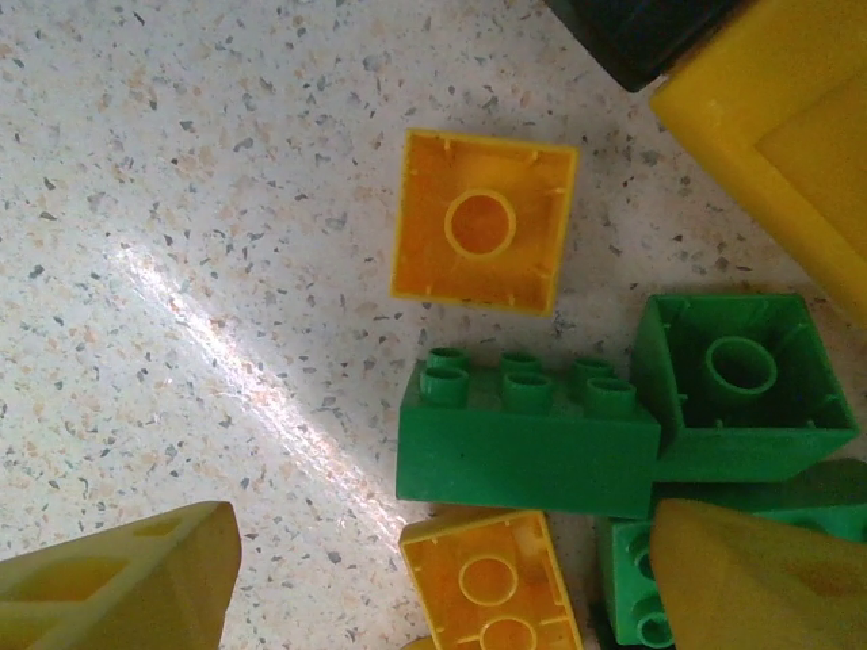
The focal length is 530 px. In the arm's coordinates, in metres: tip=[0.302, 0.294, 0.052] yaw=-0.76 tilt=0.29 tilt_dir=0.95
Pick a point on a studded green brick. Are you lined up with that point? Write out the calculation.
Studded green brick: pixel (526, 434)
Where the gripper would land: (444, 504)
Error right in the picture ≈ 0.015 m
Error up in the picture ≈ 0.014 m
Picture right, in the arm's axes = (cos(yaw), sin(yaw)) = (cos(-0.76), sin(-0.76)) = (0.725, -0.689)
Picture up, in the arm's axes = (-sin(yaw), cos(yaw)) = (0.689, 0.725)
Move = error right × picture right + error up × picture up = 0.015 × (0.725, -0.689) + 0.014 × (0.689, 0.725) = (0.021, 0.000) m
New position = tip + move = (0.302, 0.294) + (0.021, 0.000) = (0.323, 0.294) m
Length of the move = √(0.021² + 0.000²) = 0.021 m
Lined up (within 0.02 m)? 0.021 ≥ 0.02, so no
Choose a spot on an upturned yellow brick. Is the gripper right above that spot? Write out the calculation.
Upturned yellow brick: pixel (481, 220)
Where the gripper would land: (444, 504)
Error right in the picture ≈ 0.007 m
Error up in the picture ≈ 0.054 m
Picture right, in the arm's axes = (cos(yaw), sin(yaw)) = (cos(-0.76), sin(-0.76)) = (0.725, -0.689)
Picture up, in the arm's axes = (-sin(yaw), cos(yaw)) = (0.689, 0.725)
Move = error right × picture right + error up × picture up = 0.007 × (0.725, -0.689) + 0.054 × (0.689, 0.725) = (0.042, 0.034) m
New position = tip + move = (0.302, 0.294) + (0.042, 0.034) = (0.344, 0.328) m
Length of the move = √(0.042² + 0.034²) = 0.054 m
Lined up (within 0.02 m)? 0.054 ≥ 0.02, so no
